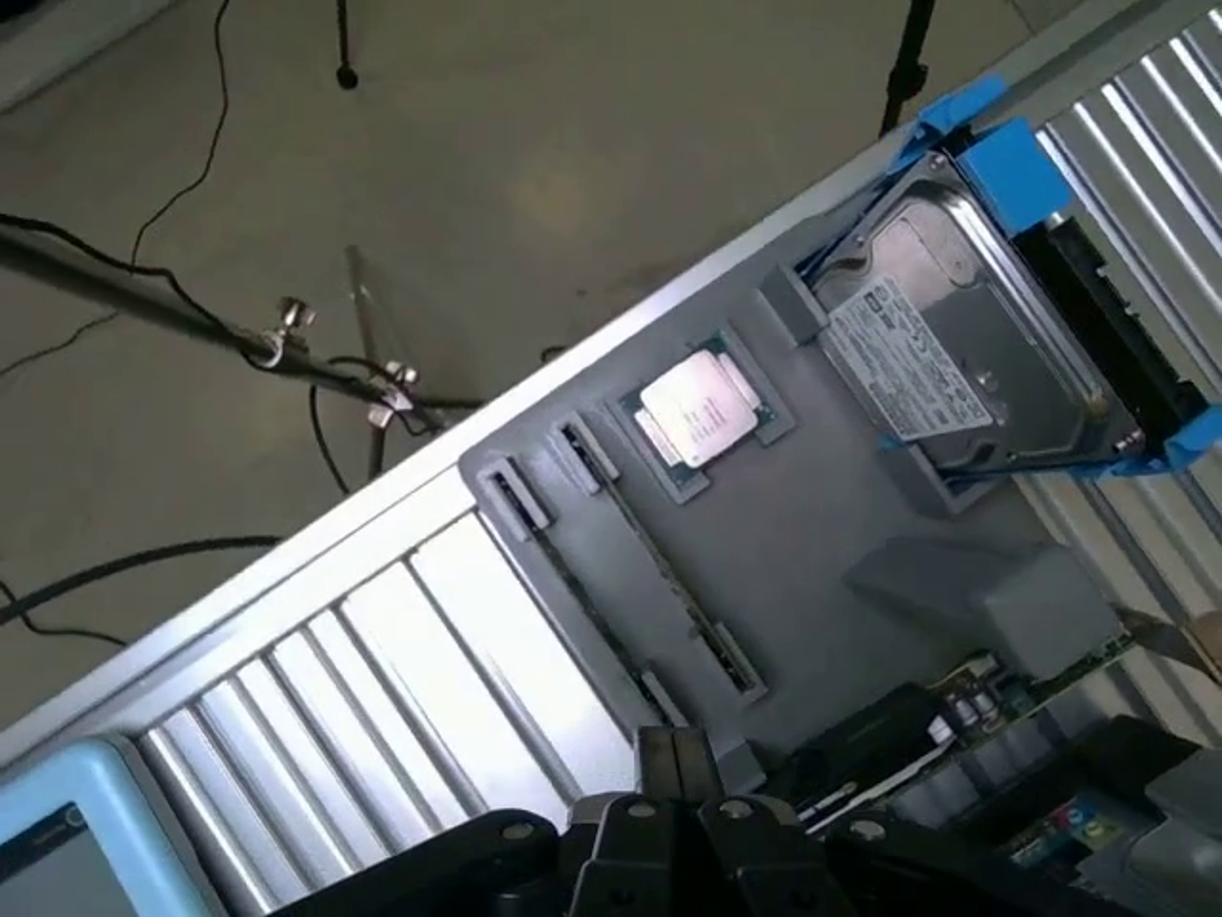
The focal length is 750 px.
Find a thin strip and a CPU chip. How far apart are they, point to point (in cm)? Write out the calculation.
Thin strip: pixel (659, 558), depth: about 32.3 cm
CPU chip: pixel (699, 404), depth: about 32.9 cm
Offset across the image: about 6.9 cm
Depth offset = 32.9 - 32.3 = 0.6 cm
Total distance = sqrt(offset across the image^2 + depth offset^2) = sqrt(6.9^2 + 0.6^2) = 6.9 cm
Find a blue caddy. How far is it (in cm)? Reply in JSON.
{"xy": [1016, 176], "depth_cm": 19.2}
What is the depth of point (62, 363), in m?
1.224
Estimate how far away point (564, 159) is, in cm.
125.1
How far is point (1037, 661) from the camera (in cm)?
20.2
